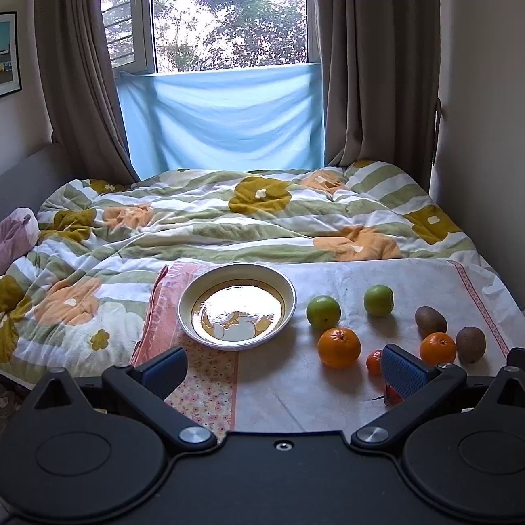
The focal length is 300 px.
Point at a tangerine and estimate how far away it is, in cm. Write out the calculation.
Pixel: (339, 345)
Endpoints: (318, 354), (359, 342)
Apparent size = √((359 - 318)² + (354 - 342)²) = 43 px
Physical size ≈ 6.0 cm
Distance = focal length · physical size / apparent size = 300 · 6.0 / 43 = 41.9 cm
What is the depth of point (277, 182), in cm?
120.2
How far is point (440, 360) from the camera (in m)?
0.385
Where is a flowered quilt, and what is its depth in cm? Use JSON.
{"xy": [69, 305], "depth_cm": 79.0}
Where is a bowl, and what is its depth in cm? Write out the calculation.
Pixel: (240, 305)
Endpoints: (177, 306), (295, 306)
Apparent size = 295 - 177 = 118 px
Physical size ≈ 19.6 cm
Distance = focal length · physical size / apparent size = 300 · 19.6 / 118 = 49.8 cm
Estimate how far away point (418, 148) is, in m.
1.411
